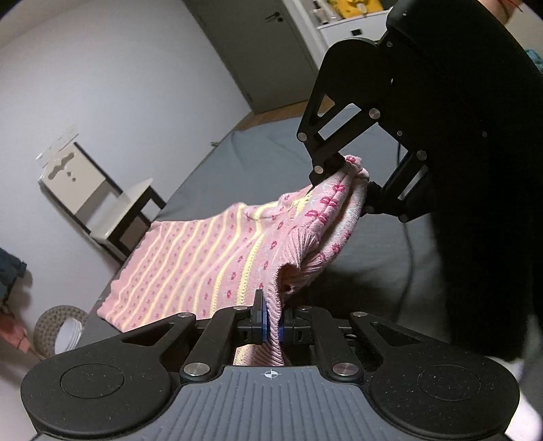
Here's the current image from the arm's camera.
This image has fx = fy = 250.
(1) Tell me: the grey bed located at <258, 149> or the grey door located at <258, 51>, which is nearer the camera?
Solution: grey bed
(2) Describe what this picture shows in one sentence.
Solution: A black gripper holds up part of a pink and cream striped cloth that is spread over a dark grey surface, with a chair and a door in the background of the room.
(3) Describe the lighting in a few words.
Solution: Soft, fairly even indoor light
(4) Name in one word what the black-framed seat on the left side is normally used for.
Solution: Sitting
